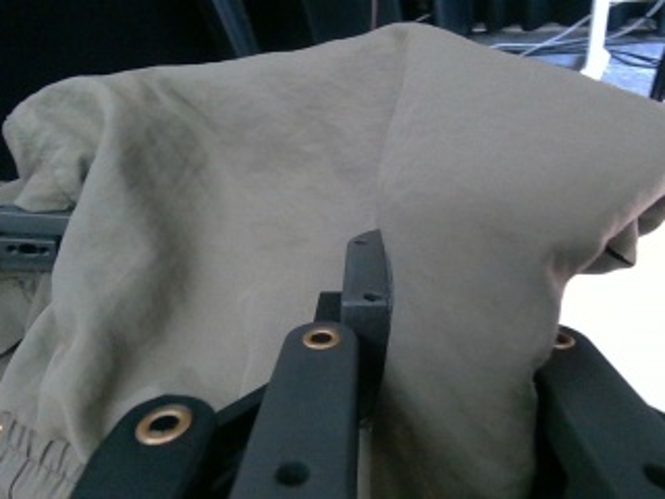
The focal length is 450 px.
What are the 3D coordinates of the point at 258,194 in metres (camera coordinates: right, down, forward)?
(-0.028, -0.022, 0.180)

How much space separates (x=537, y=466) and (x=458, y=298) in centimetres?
2.8

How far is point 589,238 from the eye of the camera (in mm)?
70

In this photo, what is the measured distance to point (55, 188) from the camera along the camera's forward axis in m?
0.179

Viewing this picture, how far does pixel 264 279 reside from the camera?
170 mm

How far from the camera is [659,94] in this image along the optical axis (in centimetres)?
77.1

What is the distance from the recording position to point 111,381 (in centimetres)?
15.5

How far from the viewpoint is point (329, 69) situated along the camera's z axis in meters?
0.167

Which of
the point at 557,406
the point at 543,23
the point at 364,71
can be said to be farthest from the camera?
the point at 543,23

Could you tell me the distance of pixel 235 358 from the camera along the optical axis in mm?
151

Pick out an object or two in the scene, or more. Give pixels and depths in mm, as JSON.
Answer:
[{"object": "fabric", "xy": [343, 196], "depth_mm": 163}]

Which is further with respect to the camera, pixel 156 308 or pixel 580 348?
pixel 156 308

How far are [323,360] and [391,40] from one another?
132 mm

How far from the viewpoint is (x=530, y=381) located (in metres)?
0.067

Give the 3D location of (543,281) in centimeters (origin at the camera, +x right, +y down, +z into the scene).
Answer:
(3.4, 0.5, 7.1)

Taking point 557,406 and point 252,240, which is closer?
point 557,406

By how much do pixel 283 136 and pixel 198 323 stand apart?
7.5cm

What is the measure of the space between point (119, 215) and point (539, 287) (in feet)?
0.497
